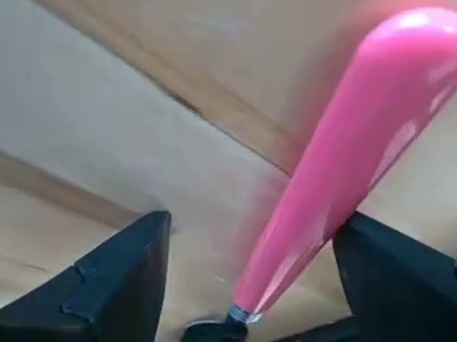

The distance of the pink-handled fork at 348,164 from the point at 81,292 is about fifty-four millimetres.
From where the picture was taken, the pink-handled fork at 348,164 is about eighty-six millimetres away.
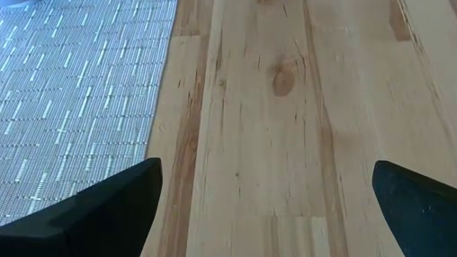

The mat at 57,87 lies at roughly two hundred seventy-seven millimetres from the camera.
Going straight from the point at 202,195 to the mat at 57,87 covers one hundred seventy-eight millimetres.
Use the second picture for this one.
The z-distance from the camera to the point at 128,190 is eighty-four millimetres.
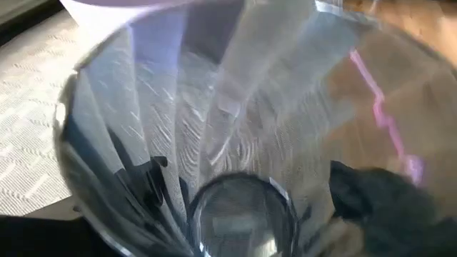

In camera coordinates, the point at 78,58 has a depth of two hundred sixty-four millimetres.
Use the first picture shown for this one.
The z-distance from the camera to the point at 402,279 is seventy-six millimetres.
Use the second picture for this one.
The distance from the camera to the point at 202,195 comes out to two hundred seven millimetres.
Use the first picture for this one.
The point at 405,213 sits one hundred sixteen millimetres from the camera.
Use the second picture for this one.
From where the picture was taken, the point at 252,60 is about two hundred fifty-nine millimetres away.
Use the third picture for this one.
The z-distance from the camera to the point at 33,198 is one hundred fifty-eight millimetres.
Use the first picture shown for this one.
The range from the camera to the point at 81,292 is sixty-five millimetres.
